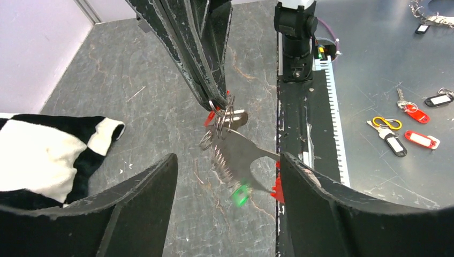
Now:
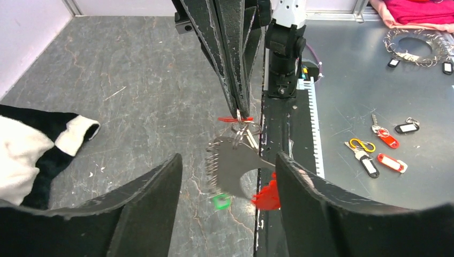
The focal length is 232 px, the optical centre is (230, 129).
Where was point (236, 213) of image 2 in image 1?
[257, 200]
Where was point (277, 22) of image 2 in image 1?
[283, 5]
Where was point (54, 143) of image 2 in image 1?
[87, 145]
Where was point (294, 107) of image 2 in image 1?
[311, 89]
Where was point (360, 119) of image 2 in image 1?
[384, 95]
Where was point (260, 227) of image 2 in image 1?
[281, 212]
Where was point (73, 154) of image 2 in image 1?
[104, 154]
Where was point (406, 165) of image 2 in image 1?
[438, 140]
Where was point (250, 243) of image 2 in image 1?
[272, 228]
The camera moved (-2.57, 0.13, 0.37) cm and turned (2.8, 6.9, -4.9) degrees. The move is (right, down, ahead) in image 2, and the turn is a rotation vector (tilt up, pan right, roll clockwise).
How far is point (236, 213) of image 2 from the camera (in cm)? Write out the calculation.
Match in image 1: (257, 200)
Lens distortion: small
Without the rotation = (257, 200) rotated by (-2.8, -6.9, 4.9) degrees = (222, 213)
Disparity in x = 222 - 236 = -14 px
Pixels from centre = 222 - 230 = -8 px
Depth = (focal length * move right - pixels from centre * move ahead) / disparity = (232 * (-2.57) - (-8) * 0.37) / (-14) = (-596.24 - (-2.96)) / (-14) = -593.28 / (-14) = 42.4 cm
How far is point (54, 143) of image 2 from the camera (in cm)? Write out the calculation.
Match in image 1: (87, 145)
Lens distortion: small
Without the rotation = (87, 145) rotated by (-2.8, -6.9, 4.9) degrees = (43, 144)
Disparity in x = 43 - 54 = -11 px
Pixels from centre = 43 - 230 = -187 px
Depth = (focal length * move right - pixels from centre * move ahead) / disparity = (232 * (-2.57) - (-187) * 0.37) / (-11) = (-596.24 - (-69.19)) / (-11) = -527.05 / (-11) = 47.9 cm
